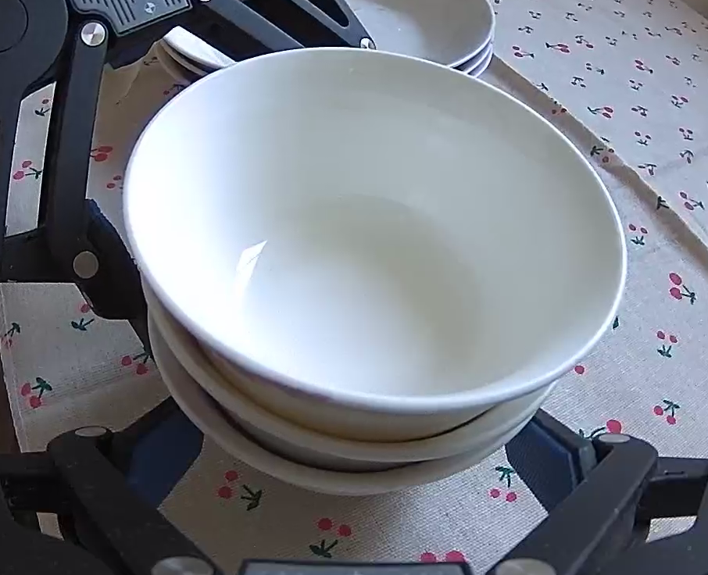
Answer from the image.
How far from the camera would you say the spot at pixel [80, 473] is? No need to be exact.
Depth: 0.08 m.
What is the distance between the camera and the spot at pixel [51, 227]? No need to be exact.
0.13 m from the camera.
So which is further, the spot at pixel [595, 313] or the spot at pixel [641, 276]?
It would be the spot at pixel [641, 276].
